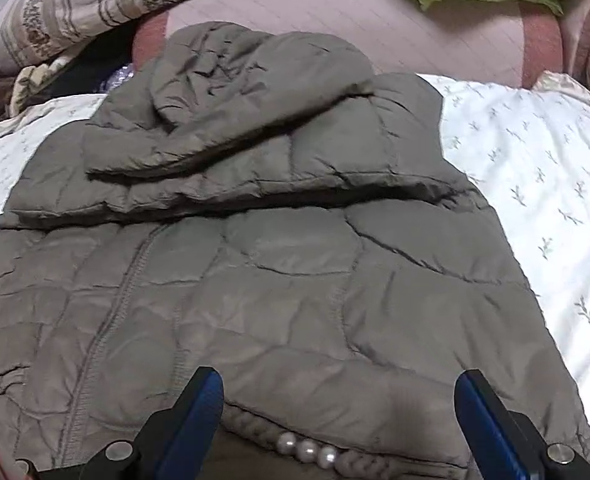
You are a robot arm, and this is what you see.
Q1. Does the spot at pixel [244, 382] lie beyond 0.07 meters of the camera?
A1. yes

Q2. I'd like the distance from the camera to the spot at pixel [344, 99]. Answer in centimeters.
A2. 30.8

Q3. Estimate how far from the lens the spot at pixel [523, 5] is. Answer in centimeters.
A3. 51.1

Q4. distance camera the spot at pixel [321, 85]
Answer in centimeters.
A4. 28.7

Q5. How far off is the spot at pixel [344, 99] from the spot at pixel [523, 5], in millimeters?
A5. 516

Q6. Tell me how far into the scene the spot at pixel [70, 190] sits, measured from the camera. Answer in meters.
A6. 0.305

